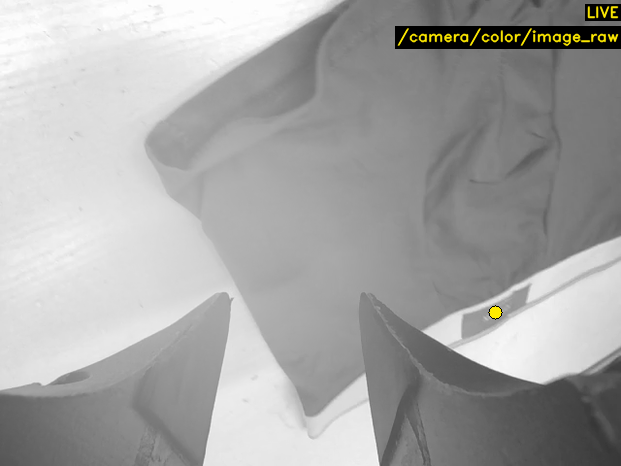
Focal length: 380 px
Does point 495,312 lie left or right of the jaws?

right

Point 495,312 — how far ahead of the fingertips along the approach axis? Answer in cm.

5.3

